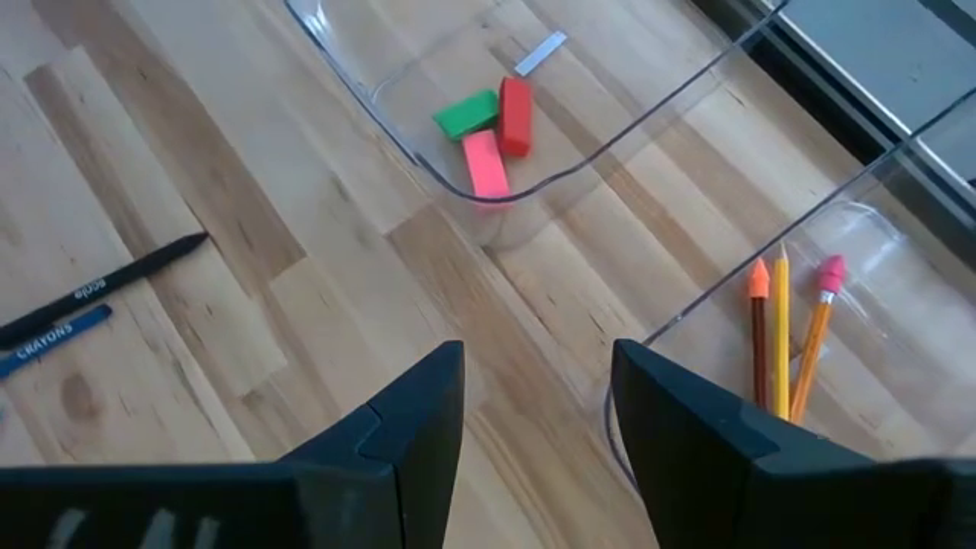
[request] Figure out the distance from the fingertips to the dark blue stick at [72, 328]. In centimetres, please. Tell me briefly.
[reply] 32.4 cm in a straight line.
[request] Tell me the sideways offset of the slim black pen at [144, 267] relative to the end effector. In centimetres, please. Tell me briefly.
[reply] That's 23.1 cm left.
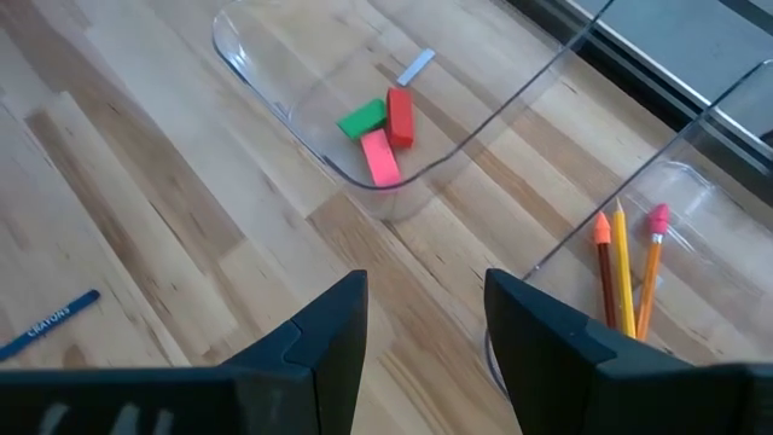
[request] Figure out the distance from the fingertips to the blue pen at [87, 300]. In centimetres, please. Tell me briefly.
[reply] 31.9 cm in a straight line.
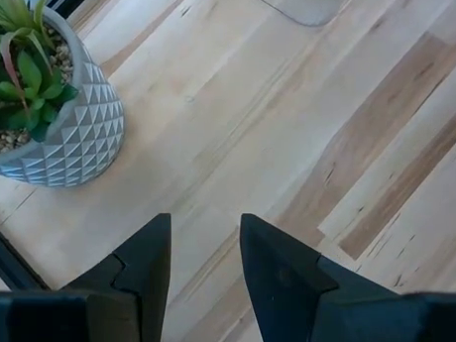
[request] Figure out the distance from the fingertips to the white patterned plant pot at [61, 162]. In centimetres, please. Tell me briefly.
[reply] 18.4 cm in a straight line.
